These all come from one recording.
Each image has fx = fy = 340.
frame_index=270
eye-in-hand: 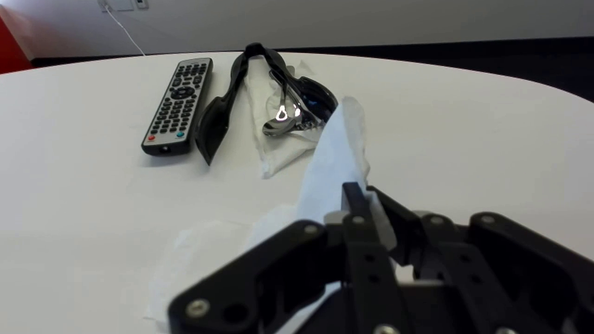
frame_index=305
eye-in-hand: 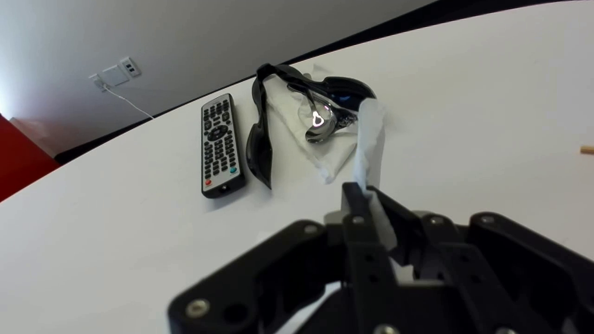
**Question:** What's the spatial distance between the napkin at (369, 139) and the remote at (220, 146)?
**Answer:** Around 27.5 centimetres, point to point.

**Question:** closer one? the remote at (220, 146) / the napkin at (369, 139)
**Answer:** The nearer one is the napkin.

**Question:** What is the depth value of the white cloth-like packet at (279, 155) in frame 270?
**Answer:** It's roughly 34.8 centimetres from the lens.

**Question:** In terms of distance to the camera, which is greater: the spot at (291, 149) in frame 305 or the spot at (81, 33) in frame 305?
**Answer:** I think the spot at (81, 33) in frame 305.

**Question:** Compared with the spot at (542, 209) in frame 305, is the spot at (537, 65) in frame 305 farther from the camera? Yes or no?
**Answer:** Yes

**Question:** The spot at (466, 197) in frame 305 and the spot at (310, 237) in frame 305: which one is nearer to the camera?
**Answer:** It looks like the spot at (310, 237) in frame 305 is nearer.

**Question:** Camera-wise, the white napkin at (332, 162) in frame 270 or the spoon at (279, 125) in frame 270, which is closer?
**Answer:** The white napkin is closer to the camera.

